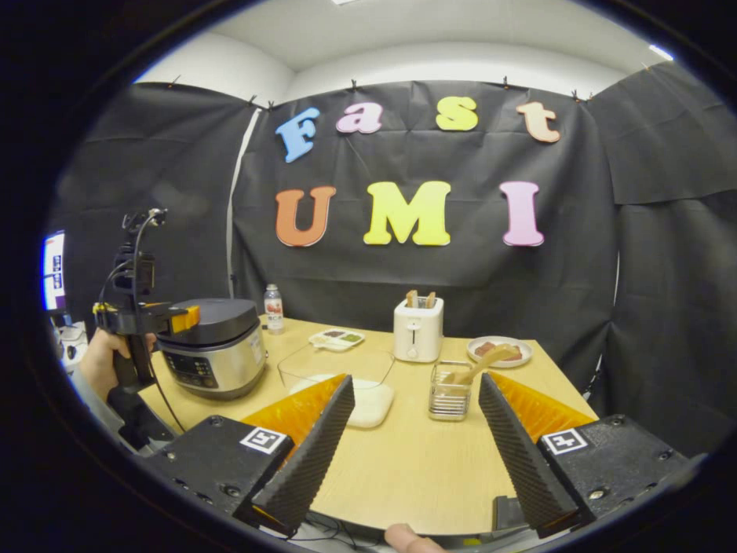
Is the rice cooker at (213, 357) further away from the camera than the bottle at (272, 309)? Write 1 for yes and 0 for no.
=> 0
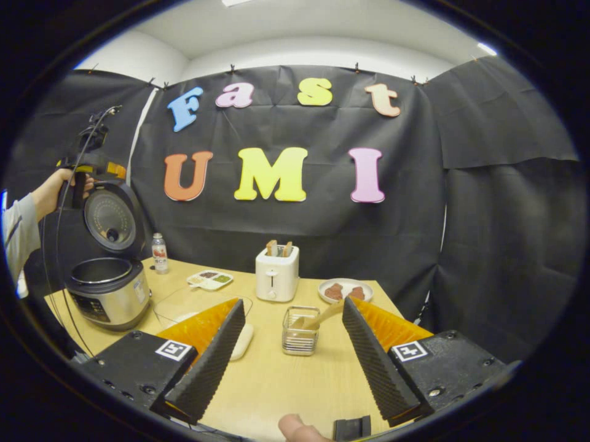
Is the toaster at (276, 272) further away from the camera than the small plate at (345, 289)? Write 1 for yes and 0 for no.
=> 0
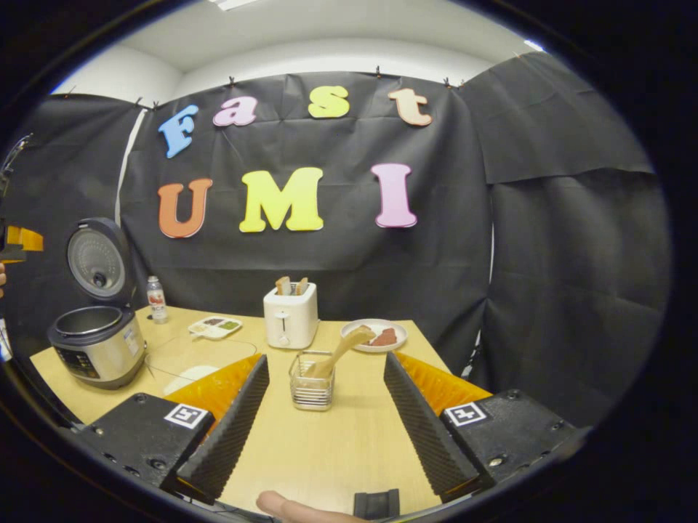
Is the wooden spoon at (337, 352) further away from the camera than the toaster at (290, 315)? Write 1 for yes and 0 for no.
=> 0
